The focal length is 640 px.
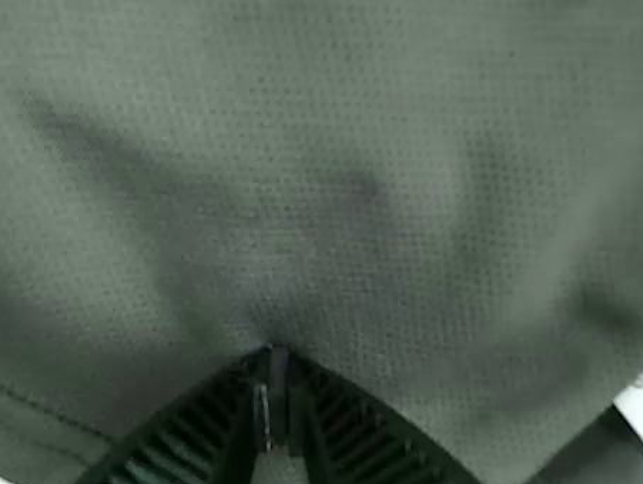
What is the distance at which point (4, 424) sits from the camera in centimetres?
12.7

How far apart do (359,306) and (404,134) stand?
0.033 meters

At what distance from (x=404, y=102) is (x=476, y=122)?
1.2 cm

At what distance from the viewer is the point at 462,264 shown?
0.376 ft

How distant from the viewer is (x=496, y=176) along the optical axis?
0.109 meters

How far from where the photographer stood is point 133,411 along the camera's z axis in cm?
12.8

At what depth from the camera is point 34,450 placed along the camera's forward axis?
0.421 ft

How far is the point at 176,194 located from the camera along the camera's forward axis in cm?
11.3

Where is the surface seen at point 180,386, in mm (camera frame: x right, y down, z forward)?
(-28, 29, 128)

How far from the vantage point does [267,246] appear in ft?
0.379

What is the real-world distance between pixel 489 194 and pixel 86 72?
0.230ft

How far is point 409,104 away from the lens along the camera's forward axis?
10.7 cm

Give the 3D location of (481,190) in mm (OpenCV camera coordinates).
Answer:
(27, -9, 109)

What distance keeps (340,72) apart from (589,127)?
0.042 meters

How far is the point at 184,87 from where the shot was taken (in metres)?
0.107

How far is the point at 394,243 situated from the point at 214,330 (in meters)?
0.039

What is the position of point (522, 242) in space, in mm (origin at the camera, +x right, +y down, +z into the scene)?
(35, 0, 112)
